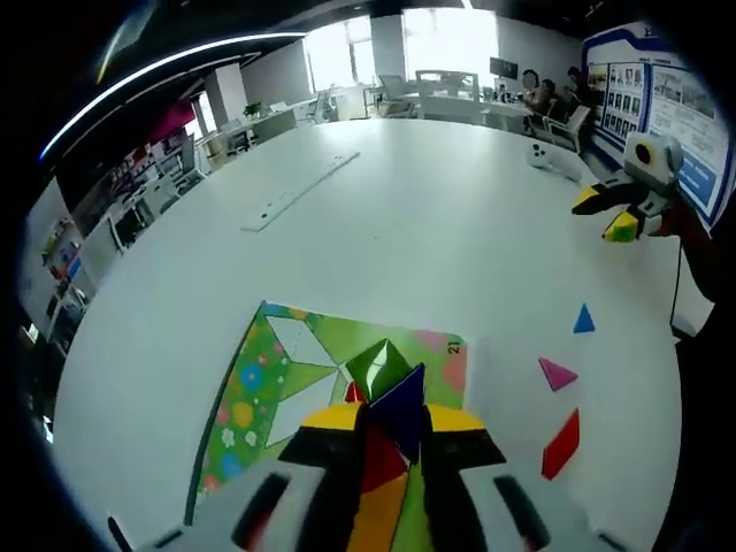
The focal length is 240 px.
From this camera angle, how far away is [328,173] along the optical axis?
1.339 ft

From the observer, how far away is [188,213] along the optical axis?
42.3 cm

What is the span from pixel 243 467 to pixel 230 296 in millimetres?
185

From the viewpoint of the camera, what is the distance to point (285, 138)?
730mm

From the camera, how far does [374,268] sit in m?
0.235

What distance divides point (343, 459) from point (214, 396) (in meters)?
0.168

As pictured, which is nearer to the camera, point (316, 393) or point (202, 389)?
point (316, 393)

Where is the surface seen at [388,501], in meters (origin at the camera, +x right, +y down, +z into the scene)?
(0.001, 0.109, 0.094)

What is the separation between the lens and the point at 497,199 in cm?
30.7

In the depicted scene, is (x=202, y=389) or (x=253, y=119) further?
(x=253, y=119)

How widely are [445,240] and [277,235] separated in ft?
0.698

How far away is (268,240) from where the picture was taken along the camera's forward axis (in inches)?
11.23

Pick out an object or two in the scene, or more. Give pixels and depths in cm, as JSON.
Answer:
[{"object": "red parallelogram", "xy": [561, 444], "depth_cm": 11.4}, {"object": "sheet", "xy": [259, 378], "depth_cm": 14.5}, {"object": "small blue triangle", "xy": [584, 320], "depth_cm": 17.2}, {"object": "tabletop", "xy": [437, 217], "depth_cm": 28.2}, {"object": "pink triangle", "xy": [557, 373], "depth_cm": 14.9}]

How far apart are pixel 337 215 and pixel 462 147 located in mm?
373

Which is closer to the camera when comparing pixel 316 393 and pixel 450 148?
pixel 316 393

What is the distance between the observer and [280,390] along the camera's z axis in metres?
0.140

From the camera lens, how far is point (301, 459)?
6.2cm

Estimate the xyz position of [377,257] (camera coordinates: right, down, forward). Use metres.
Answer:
(-0.009, -0.040, 0.245)
